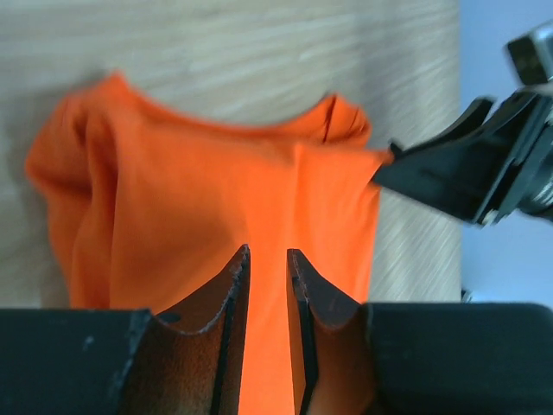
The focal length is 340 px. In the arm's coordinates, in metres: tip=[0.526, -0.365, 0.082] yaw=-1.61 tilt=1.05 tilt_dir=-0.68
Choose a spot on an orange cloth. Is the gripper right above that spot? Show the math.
Orange cloth: at (216, 199)
Where the gripper would land: (217, 239)
Offset right in the image ≈ -0.001 m
Offset up in the image ≈ 0.020 m
Image right, in the arm's axes = (cos(yaw), sin(yaw)) = (cos(-1.61), sin(-1.61)) = (-0.039, -0.999)
Image up, in the arm's axes = (-sin(yaw), cos(yaw)) = (0.999, -0.039)
Move = offset right × image right + offset up × image up = -0.001 × (-0.039, -0.999) + 0.020 × (0.999, -0.039) = (0.020, 0.000) m
Target = tip + move = (0.526, -0.365) + (0.020, 0.000) = (0.546, -0.365) m
Length of the move = √(0.020² + 0.000²) = 0.02000 m
Lined up (within 0.02 m)? 0.02000 ≥ 0.02, so no
